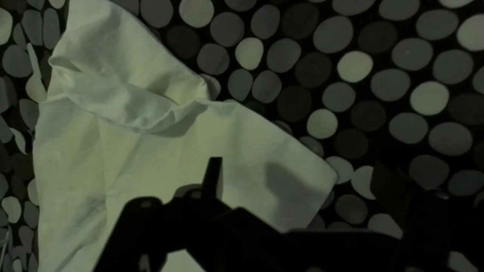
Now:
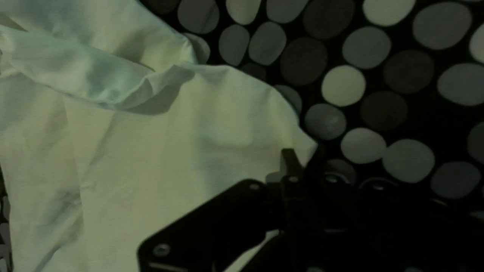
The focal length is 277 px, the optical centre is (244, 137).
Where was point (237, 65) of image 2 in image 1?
[242, 101]
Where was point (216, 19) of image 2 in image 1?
[226, 63]
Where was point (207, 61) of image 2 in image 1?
[218, 96]
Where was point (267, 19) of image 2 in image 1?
[267, 68]
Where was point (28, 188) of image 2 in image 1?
[60, 194]
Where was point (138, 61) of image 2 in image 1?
[163, 94]
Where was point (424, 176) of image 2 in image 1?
hidden
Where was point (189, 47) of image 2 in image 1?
[204, 85]
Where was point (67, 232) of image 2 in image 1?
[90, 233]
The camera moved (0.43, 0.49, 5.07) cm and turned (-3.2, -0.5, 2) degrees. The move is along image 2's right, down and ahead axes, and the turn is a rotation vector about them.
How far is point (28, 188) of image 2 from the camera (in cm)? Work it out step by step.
In image 1: (60, 194)
Lens distortion: small
Corrected for the turn = (60, 194) rotated by (3.2, 0.5, -2) degrees = (67, 184)
Shift in x = 67 - 28 = 39 px
Pixels from centre = 67 - 244 = -177 px
Depth = (focal length · move right - pixels from centre · move ahead) / shift = (277 · 0.43 - (-177) · 5.07) / 39 = (119.11 - (-897.39)) / 39 = 1016.5 / 39 = 26.1 cm
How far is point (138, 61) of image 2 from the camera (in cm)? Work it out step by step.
In image 1: (163, 94)
Lens distortion: small
Corrected for the turn = (163, 94) rotated by (3.2, 0.5, -2) degrees = (163, 81)
Shift in x = 163 - 138 = 25 px
Pixels from centre = 163 - 244 = -81 px
Depth = (focal length · move right - pixels from centre · move ahead) / shift = (277 · 0.43 - (-81) · 5.07) / 25 = (119.11 - (-410.67)) / 25 = 529.78 / 25 = 21.2 cm
